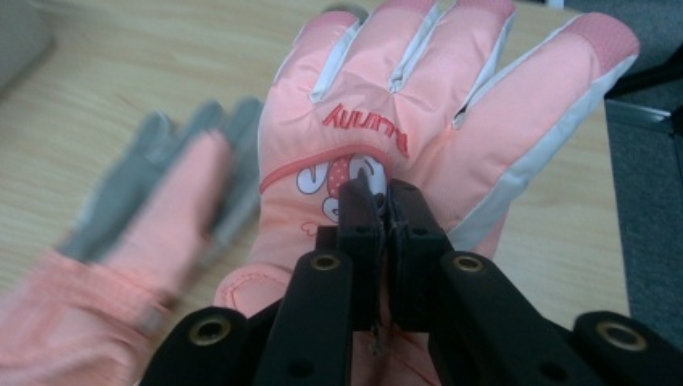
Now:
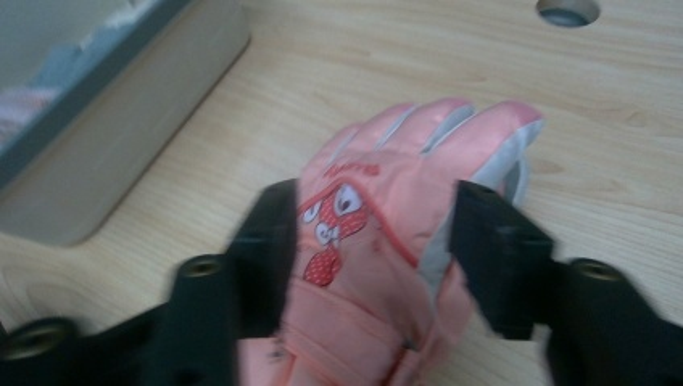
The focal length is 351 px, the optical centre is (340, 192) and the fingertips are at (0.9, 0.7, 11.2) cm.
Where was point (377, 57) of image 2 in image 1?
[181, 59]
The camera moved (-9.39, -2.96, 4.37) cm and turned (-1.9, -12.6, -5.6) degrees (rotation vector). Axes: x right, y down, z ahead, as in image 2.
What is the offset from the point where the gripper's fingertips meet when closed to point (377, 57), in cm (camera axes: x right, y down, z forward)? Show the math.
Same point in image 1: (181, 59)
Lens distortion: small
With the camera's turn undone = (181, 59) rotated by (1.9, 12.6, 5.6) degrees = (278, 44)
Shift in x = 278 - 377 = -99 px
Pixels from centre = 278 - 340 = -62 px
Depth = (focal length · move right - pixels from centre · move ahead) / shift = (351 · (-9.39) - (-62) · 4.37) / (-99) = (-3295.89 - (-270.94)) / (-99) = -3024.95 / (-99) = 30.6 cm
Right of the camera = (x - centre x) · depth / focal length = (377 - 340) · 30.6 / 351 = 3.2 cm
Down from the camera = (y - centre y) · depth / focal length = (57 - 192) · 30.6 / 351 = -11.8 cm
From the fingertips = (right, down, depth) - fingertips = (3.2, -11.8, 30.6) - (0.9, 0.7, 11.2) = (2.3, -12.5, 19.4) cm
Is that point where the fingertips would close? no
